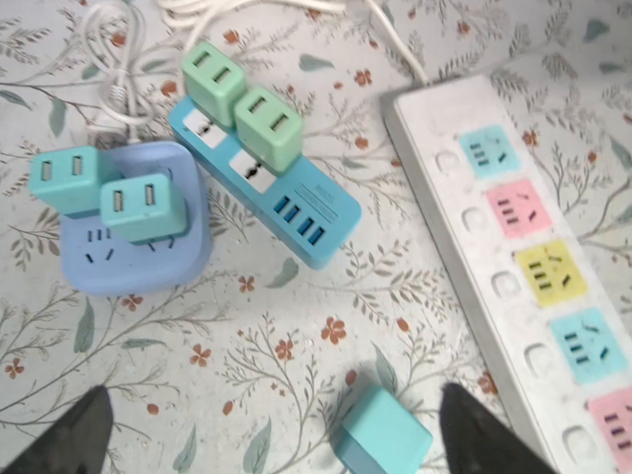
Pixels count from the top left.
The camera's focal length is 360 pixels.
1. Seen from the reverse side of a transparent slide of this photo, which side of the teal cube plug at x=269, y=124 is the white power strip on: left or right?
left
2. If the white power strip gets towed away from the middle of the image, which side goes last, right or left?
left
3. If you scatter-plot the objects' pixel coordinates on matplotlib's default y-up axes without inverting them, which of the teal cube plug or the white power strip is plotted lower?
the teal cube plug
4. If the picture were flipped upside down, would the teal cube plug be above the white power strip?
no
